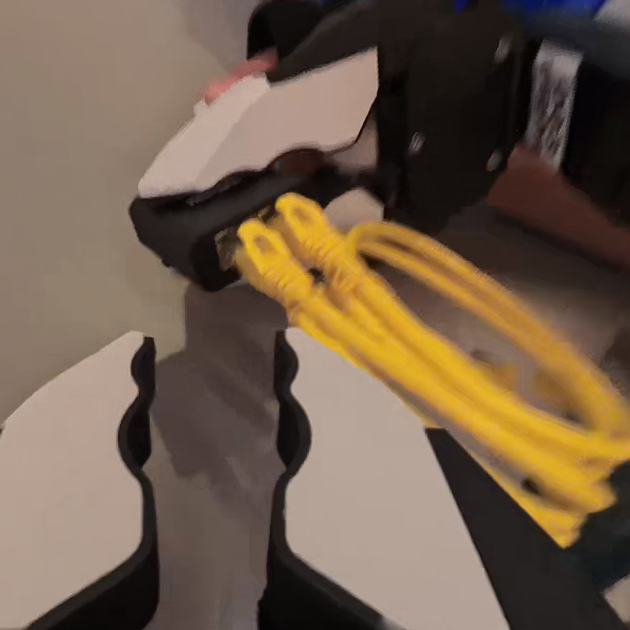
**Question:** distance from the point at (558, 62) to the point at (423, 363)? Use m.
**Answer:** 0.121 metres

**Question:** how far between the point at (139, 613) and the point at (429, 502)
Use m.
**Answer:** 0.046 metres

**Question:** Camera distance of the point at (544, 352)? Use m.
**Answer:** 0.208 metres

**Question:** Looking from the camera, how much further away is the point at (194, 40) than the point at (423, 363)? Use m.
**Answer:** 0.216 metres

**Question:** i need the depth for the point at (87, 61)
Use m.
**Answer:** 0.329 metres

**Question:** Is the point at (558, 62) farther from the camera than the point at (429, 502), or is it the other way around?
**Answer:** the point at (558, 62)

